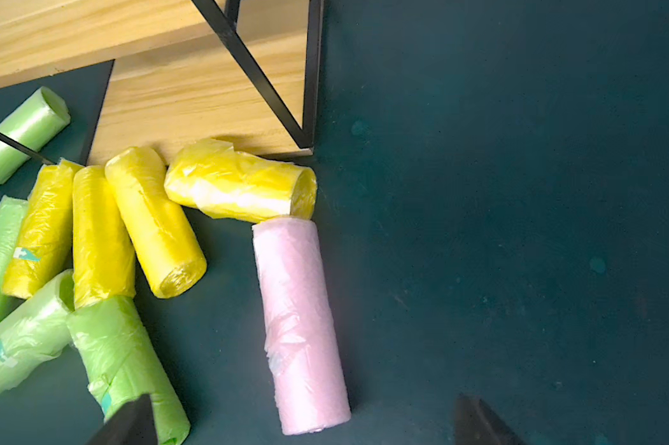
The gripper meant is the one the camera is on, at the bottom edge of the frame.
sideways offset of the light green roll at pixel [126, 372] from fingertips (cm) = left 14
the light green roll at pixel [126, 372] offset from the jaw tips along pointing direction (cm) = 18
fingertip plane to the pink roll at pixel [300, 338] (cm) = 16
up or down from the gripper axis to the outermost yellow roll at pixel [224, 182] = down
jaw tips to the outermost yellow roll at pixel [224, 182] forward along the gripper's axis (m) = 0.27
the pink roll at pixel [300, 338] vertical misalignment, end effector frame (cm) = down 14
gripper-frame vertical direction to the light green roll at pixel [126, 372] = down
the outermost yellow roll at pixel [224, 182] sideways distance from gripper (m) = left 0.06
